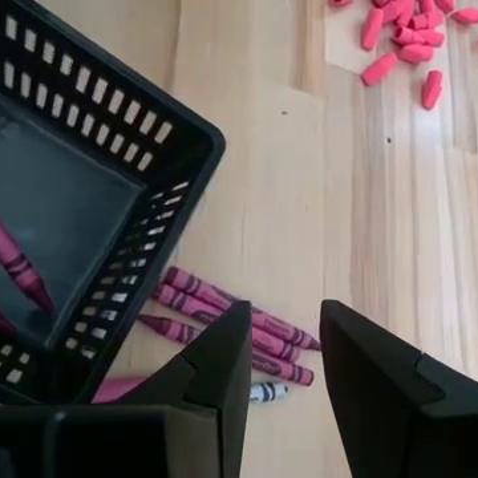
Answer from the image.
From the end effector fingertips to the black basket seen at 159,138 it is 10 cm.
